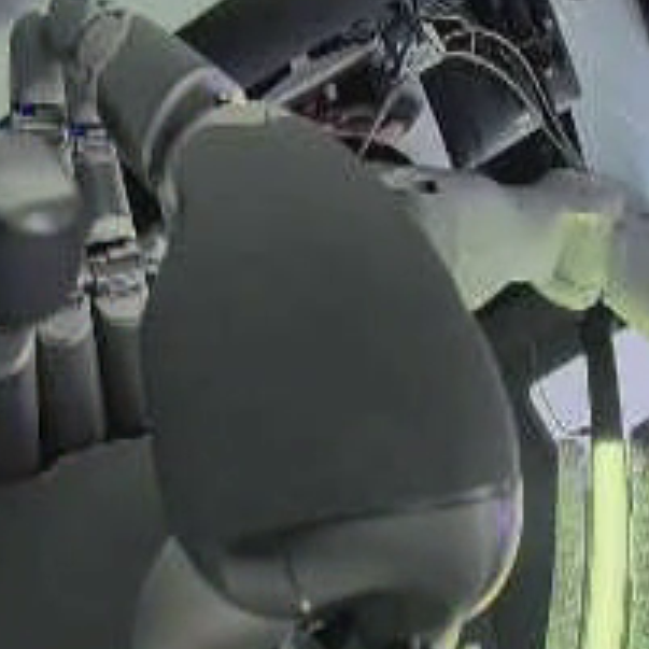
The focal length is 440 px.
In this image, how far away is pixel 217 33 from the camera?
0.283 meters

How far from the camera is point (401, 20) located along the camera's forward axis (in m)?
1.242

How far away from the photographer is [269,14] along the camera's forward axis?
1.025ft

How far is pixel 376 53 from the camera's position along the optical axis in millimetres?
1535
